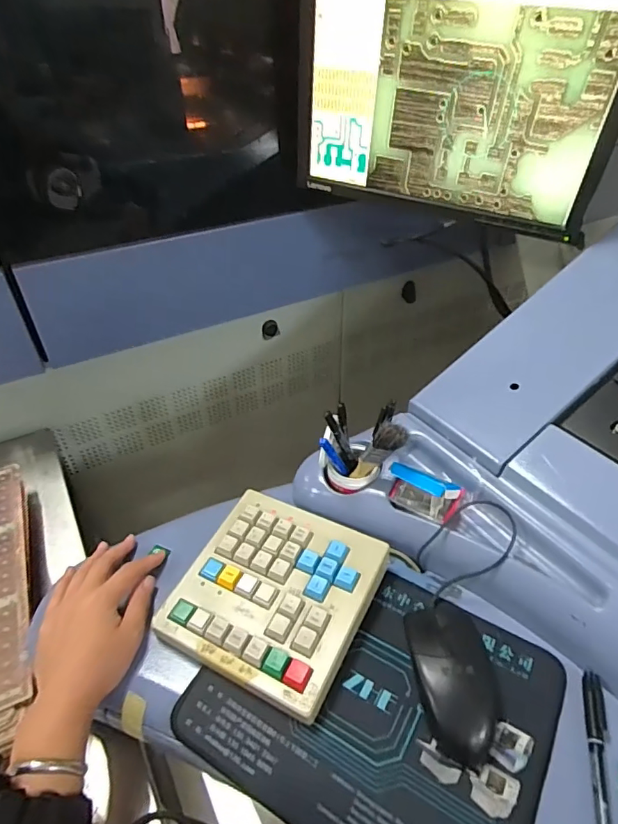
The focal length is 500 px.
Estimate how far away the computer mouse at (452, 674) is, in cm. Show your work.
Edge pixels: (434, 602), (481, 766)
Physical span: about 13.4 cm
Apparent span = sqrt((481 - 434)^2 + (766 - 602)^2) = 171 px
Distance from the camera = focal length * physical span / apparent span = 500 * 13.4 / 171 = 39.2 cm
